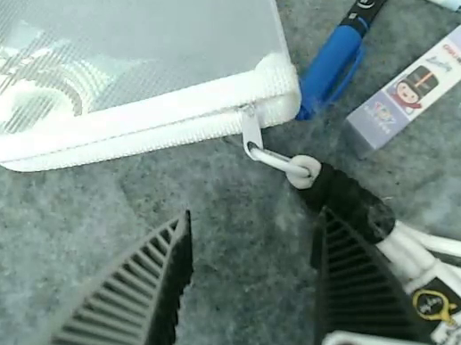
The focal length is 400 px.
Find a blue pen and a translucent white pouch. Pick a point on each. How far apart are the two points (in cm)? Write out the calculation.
Blue pen: at (342, 53), depth ≈ 16.3 cm
Translucent white pouch: at (85, 62), depth ≈ 17.0 cm
Offset in the image plane ≈ 10.7 cm
Depth offset = 17.0 - 16.3 = 0.7 cm
Straight-line distance = sqrt(offset in the image plane^2 + depth offset^2) = sqrt(10.7^2 + 0.7^2) = 10.7 cm
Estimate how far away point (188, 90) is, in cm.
14.9
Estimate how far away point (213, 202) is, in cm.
16.5
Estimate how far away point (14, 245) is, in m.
0.166
